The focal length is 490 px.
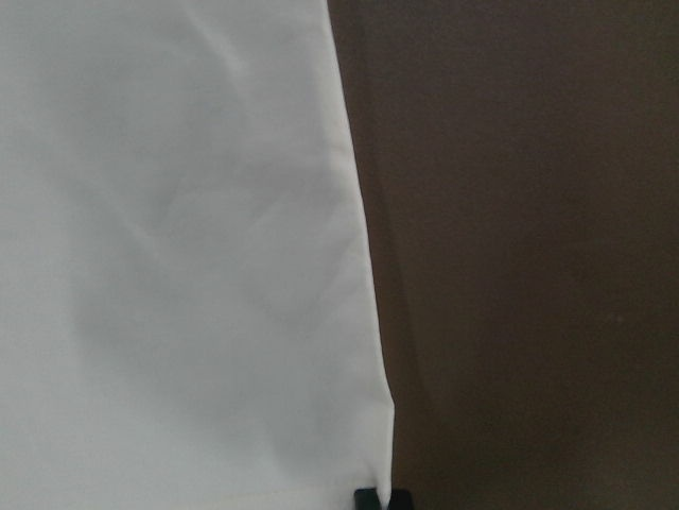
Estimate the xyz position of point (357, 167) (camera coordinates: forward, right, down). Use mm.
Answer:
(151, 5, -26)

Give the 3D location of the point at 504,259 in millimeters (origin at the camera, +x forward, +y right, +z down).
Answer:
(149, 50, 2)

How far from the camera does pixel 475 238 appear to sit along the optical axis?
0.15m

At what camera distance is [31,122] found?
15.5 centimetres

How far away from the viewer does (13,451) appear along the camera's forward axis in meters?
0.16

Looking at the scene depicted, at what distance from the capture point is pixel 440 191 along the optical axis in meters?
0.15

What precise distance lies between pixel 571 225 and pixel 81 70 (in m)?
0.16

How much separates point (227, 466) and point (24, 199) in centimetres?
10.7

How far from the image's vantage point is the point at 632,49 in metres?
0.14

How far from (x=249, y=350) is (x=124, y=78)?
9.4 centimetres

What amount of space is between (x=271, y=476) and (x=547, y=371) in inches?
3.62

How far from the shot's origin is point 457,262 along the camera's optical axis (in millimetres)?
150

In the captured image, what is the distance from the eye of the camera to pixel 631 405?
0.15 meters

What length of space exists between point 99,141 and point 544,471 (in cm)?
17.3

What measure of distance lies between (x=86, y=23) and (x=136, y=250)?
72 millimetres

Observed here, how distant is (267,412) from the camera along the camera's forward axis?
0.506ft

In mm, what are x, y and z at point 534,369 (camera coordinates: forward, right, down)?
(150, 59, 35)

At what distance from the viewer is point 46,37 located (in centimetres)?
15.3
